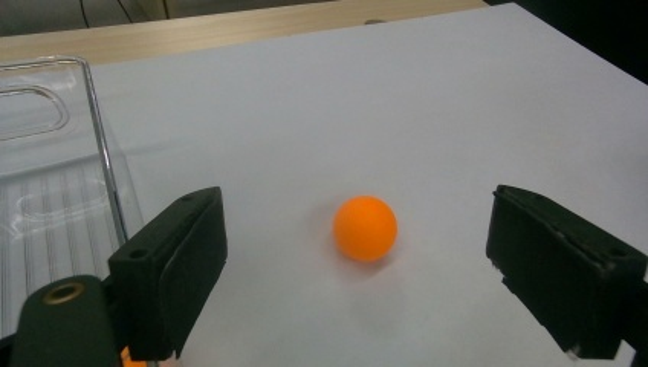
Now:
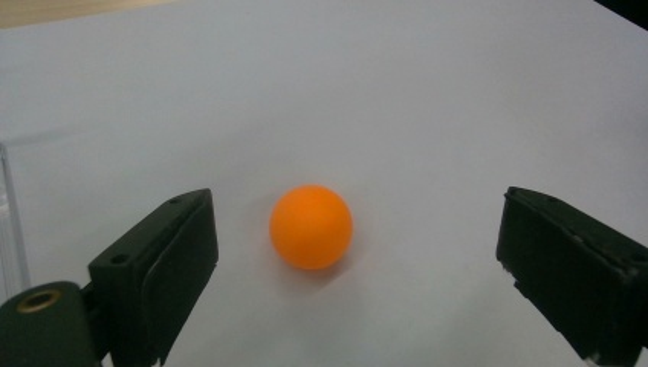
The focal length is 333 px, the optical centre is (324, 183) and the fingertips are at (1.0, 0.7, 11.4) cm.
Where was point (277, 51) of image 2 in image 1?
[326, 87]
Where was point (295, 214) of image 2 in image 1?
[355, 217]
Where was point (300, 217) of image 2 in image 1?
[359, 219]
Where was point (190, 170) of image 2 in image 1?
[266, 180]
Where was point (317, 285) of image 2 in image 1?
[366, 275]
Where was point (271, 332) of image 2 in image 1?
[331, 310]
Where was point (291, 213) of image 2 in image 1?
[349, 217]
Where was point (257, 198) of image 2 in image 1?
[318, 205]
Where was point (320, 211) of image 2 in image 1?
[371, 216]
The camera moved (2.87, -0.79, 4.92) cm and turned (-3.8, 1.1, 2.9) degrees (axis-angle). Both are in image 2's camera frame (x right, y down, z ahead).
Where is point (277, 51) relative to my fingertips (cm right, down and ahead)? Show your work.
Same point in image 1: (326, 87)
Lens distortion: small
Without the rotation = (326, 87) rotated by (3.8, -1.1, -2.9) degrees = (314, 63)
Parallax in x = 314 - 277 = 37 px
Pixels from centre = 314 - 324 = -10 px
Depth = (focal length × move right - pixels from centre × move ahead) / parallax = (333 × 2.87 - (-10) × 4.92) / 37 = (955.71 - (-49.2)) / 37 = 1004.91 / 37 = 27.2 cm
Right of the camera = (x - centre x) × depth / focal length = (277 - 324) × 27.2 / 333 = -3.8 cm
Down from the camera = (y - centre y) × depth / focal length = (51 - 183) × 27.2 / 333 = -10.8 cm
Offset = (right, down, depth) - fingertips = (-3.8, -10.8, 27.2) - (1.0, 0.7, 11.4) = (-4.8, -11.5, 15.8) cm
Is that point where the fingertips would close? no
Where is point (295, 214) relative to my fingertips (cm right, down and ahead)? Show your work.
Same point in image 1: (355, 217)
Lens distortion: small
Without the rotation = (355, 217) rotated by (3.8, -1.1, -2.9) degrees = (350, 193)
Parallax in x = 350 - 295 = 55 px
Pixels from centre = 350 - 324 = 26 px
Depth = (focal length × move right - pixels from centre × move ahead) / parallax = (333 × 2.87 - 26 × 4.92) / 55 = (955.71 - 127.92) / 55 = 827.79 / 55 = 15.1 cm
Right of the camera = (x - centre x) × depth / focal length = (295 - 324) × 15.1 / 333 = -1.3 cm
Down from the camera = (y - centre y) × depth / focal length = (214 - 183) × 15.1 / 333 = 1.4 cm
Offset = (right, down, depth) - fingertips = (-1.3, 1.4, 15.1) - (1.0, 0.7, 11.4) = (-2.3, 0.7, 3.7) cm
Is that point where the fingertips would close? no
